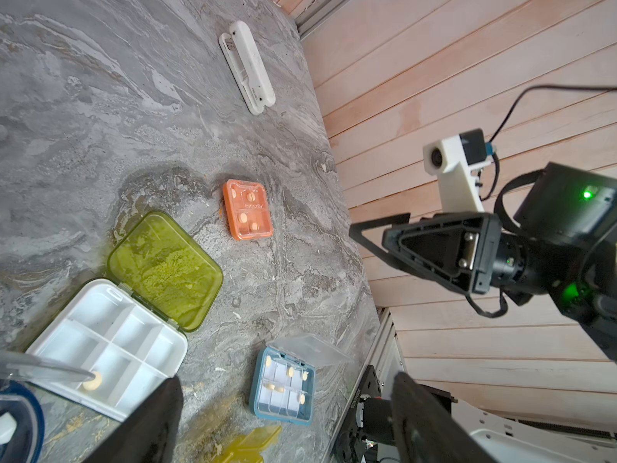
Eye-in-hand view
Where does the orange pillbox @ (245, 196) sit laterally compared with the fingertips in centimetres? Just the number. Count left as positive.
+5.0
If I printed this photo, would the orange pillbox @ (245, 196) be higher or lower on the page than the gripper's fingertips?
higher
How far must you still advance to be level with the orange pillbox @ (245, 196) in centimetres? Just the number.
24.2
